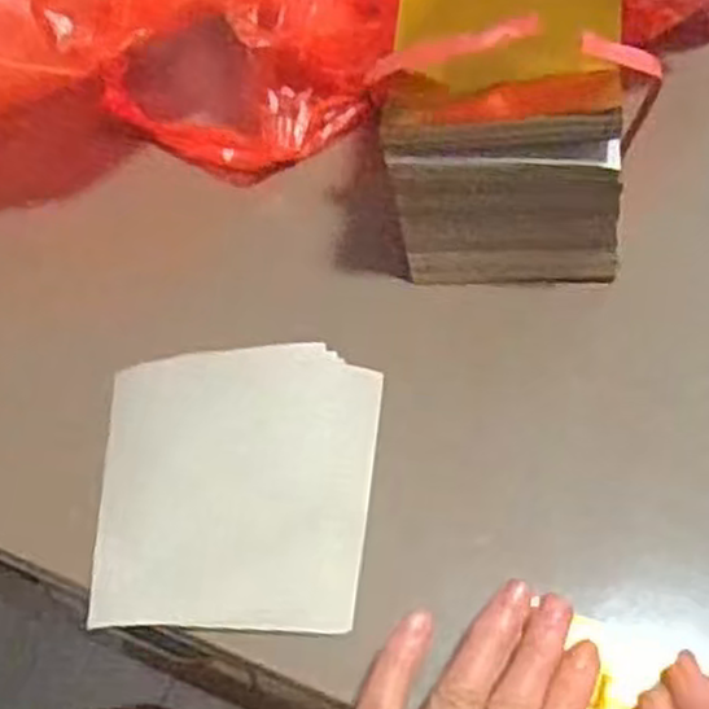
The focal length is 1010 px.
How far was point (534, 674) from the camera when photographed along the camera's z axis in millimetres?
335

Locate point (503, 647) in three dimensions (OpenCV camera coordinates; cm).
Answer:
(5.1, 9.9, 33.3)

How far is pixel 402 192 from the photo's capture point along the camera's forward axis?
1.339ft

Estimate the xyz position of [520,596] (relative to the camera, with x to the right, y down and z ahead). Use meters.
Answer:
(0.057, 0.083, 0.339)

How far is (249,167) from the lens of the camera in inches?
19.07

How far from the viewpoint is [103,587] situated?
1.222 feet

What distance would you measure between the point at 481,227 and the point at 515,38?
76mm

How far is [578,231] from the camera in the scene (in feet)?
1.363

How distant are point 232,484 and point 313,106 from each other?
193 mm

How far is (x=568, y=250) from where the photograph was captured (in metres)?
0.423

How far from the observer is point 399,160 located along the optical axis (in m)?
0.397

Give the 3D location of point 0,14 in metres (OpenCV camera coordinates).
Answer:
(-0.154, -0.149, 0.462)

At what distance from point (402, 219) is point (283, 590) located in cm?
15.7

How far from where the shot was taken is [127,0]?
450mm

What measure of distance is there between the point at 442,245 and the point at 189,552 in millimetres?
163

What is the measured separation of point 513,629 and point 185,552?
0.414 feet

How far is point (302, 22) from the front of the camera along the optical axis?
48.3 centimetres
